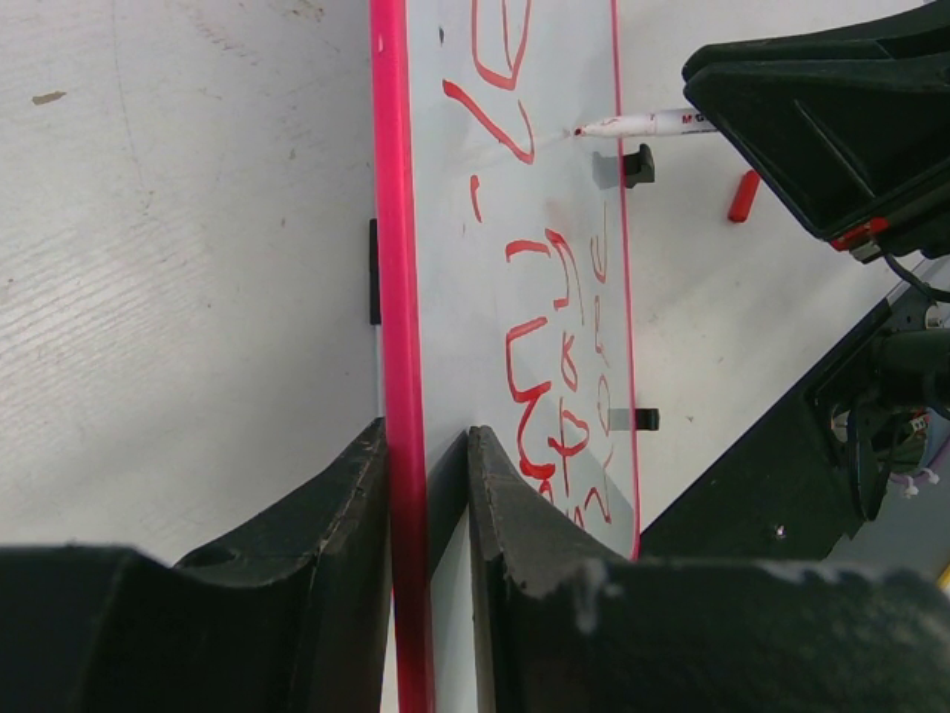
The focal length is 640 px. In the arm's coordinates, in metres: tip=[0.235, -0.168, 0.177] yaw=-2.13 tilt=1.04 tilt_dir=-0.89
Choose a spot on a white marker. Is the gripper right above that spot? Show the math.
White marker: at (673, 122)
Spot straight below the gripper: (270, 422)
Error right in the picture ≈ 0.125 m
Error up in the picture ≈ 0.119 m
Picture right, in the arm's axes = (cos(yaw), sin(yaw)) = (cos(-2.13), sin(-2.13)) = (-0.531, -0.848)
Picture up, in the arm's axes = (-sin(yaw), cos(yaw)) = (0.848, -0.531)
Move = error right * picture right + error up * picture up = 0.125 * (-0.531, -0.848) + 0.119 * (0.848, -0.531) = (0.035, -0.169) m
Target = tip + move = (0.235, -0.168) + (0.035, -0.169) = (0.270, -0.337) m
Length of the move = sqrt(0.035^2 + (-0.169)^2) = 0.173 m
Lined up (within 0.02 m)? 0.173 >= 0.02, so no
